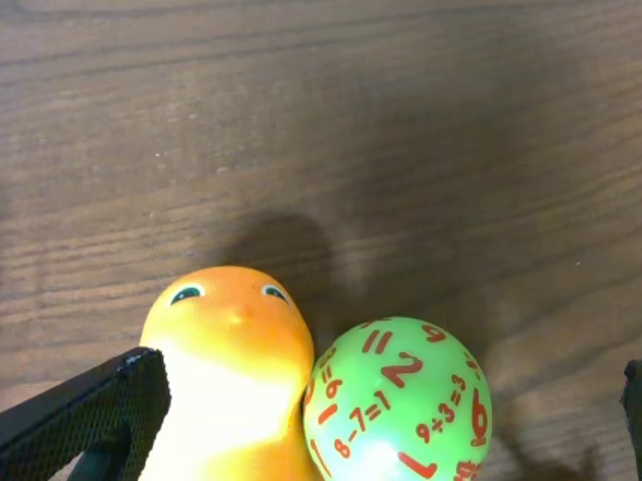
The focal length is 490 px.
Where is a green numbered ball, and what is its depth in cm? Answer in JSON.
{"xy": [398, 409], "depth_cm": 14.5}
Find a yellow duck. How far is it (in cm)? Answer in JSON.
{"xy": [227, 330], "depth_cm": 15.3}
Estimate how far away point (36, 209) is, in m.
0.229
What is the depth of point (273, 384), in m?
0.158
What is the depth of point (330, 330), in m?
0.214
